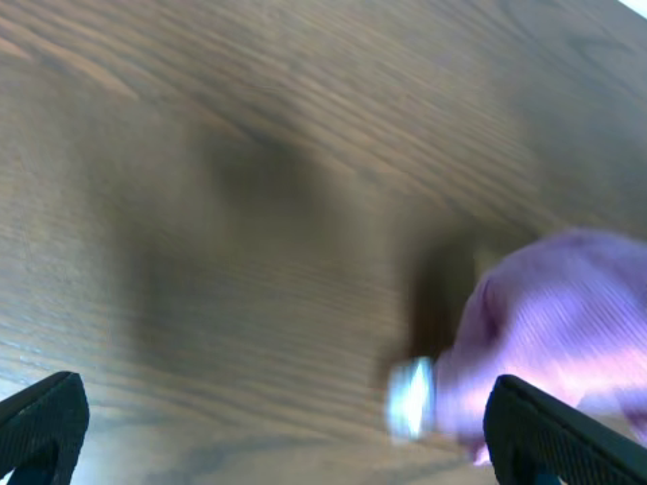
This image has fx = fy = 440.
Prompt: Give the distance from the end effector fingertips to the violet cloth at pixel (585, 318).
[a] 25.5 in
[b] 13.9 in
[c] 7.5 in
Response: [c] 7.5 in

